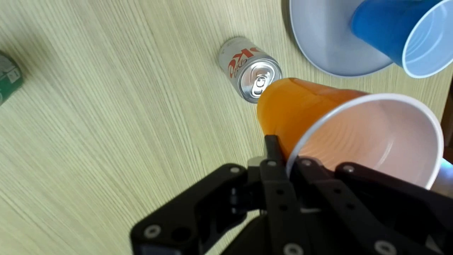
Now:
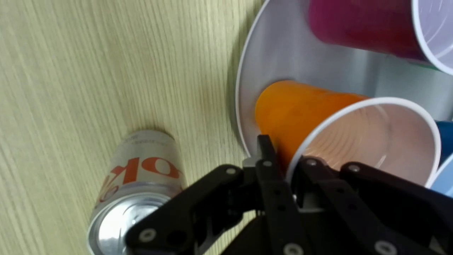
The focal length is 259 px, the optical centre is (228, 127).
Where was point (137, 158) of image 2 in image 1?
[245, 48]
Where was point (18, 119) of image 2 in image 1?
[165, 41]
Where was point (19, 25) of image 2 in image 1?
out of view
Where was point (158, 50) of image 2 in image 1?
out of view
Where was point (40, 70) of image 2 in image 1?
[174, 8]
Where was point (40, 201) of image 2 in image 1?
[179, 90]
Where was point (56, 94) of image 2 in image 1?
[183, 22]
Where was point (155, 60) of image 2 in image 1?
out of view
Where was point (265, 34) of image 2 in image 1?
out of view
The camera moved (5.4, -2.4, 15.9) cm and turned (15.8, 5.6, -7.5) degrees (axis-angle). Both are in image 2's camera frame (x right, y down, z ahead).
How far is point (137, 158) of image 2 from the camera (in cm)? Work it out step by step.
Match in image 1: (245, 48)
Lens distortion: small
With the camera's turn undone = (245, 48) rotated by (-15.8, -5.6, 7.5) degrees = (225, 123)
Parallax in x = 225 - 137 = 88 px
Pixels from centre = 225 - 228 = -3 px
Depth = (focal length × move right - pixels from centre × move ahead) / parallax = (259 × 5.4 - (-3) × 15.9) / 88 = (1398.6 - (-47.7)) / 88 = 1446.3 / 88 = 16.4 cm
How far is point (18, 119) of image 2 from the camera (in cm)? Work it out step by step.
Match in image 1: (165, 41)
Lens distortion: small
With the camera's turn undone = (165, 41) rotated by (-15.8, -5.6, 7.5) degrees = (149, 105)
Parallax in x = 149 - 18 = 131 px
Pixels from centre = 149 - 228 = -79 px
Depth = (focal length × move right - pixels from centre × move ahead) / parallax = (259 × 5.4 - (-79) × 15.9) / 131 = (1398.6 - (-1256.1)) / 131 = 2654.7 / 131 = 20.3 cm
